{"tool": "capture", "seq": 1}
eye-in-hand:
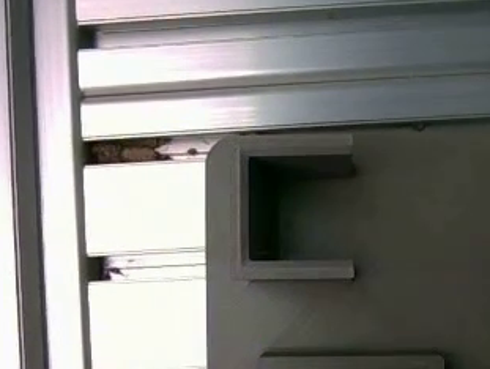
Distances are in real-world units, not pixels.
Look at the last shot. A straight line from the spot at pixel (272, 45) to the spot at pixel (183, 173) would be 5.3 centimetres long.
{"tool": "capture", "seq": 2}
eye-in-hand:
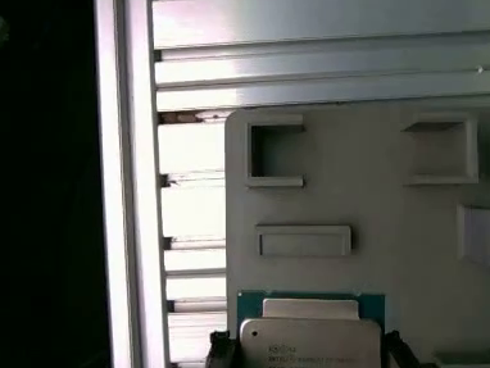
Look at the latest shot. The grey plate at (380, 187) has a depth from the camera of 30.6 centimetres.
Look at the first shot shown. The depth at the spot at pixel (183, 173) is 21.8 centimetres.
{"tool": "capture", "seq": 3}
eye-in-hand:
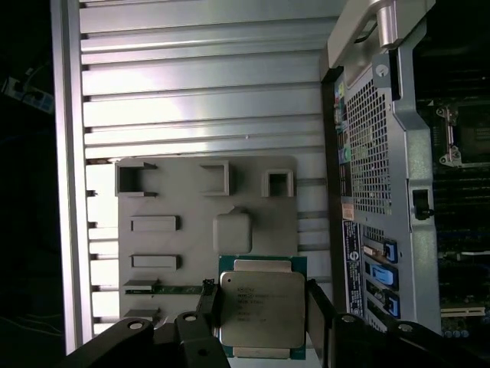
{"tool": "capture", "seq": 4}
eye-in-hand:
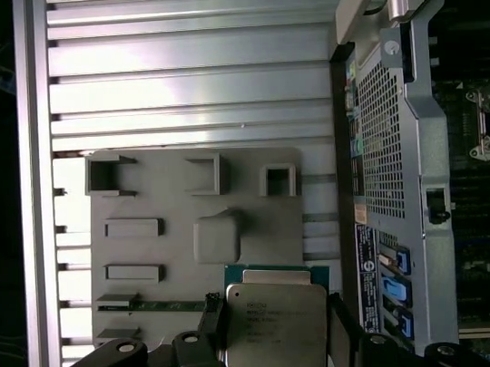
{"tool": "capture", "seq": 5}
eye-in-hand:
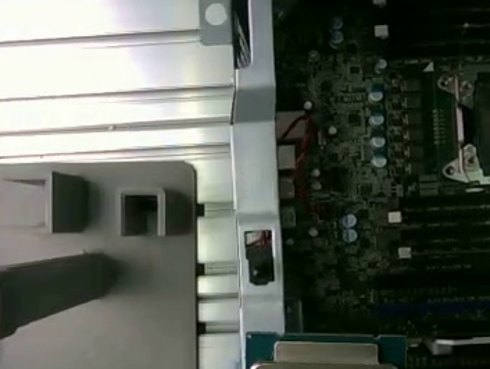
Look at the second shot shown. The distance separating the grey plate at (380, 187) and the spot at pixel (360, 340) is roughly 17.0 centimetres.
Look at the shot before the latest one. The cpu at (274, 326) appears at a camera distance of 15.0 centimetres.
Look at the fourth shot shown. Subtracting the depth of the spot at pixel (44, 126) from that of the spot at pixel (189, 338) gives -27.3 centimetres.
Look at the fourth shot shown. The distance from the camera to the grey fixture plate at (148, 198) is 37.2 centimetres.
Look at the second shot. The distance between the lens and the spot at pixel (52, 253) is 118.7 centimetres.
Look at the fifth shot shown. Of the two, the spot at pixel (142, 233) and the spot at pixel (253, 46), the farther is the spot at pixel (142, 233).
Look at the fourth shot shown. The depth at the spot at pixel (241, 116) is 37.4 centimetres.
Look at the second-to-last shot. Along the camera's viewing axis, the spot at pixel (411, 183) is 20.9 centimetres out.
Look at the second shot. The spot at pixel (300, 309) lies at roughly 15.8 centimetres from the camera.
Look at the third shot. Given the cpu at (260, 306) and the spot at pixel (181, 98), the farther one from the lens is the spot at pixel (181, 98).
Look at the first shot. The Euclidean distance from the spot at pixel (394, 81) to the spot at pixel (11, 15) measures 13.4 centimetres.
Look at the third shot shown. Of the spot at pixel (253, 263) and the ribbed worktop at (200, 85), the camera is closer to the spot at pixel (253, 263).
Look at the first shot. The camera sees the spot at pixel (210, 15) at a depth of 22.5 centimetres.
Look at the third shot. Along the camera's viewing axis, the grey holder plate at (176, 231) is 36.8 centimetres out.
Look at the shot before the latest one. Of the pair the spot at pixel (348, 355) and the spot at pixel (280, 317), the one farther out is the spot at pixel (280, 317).
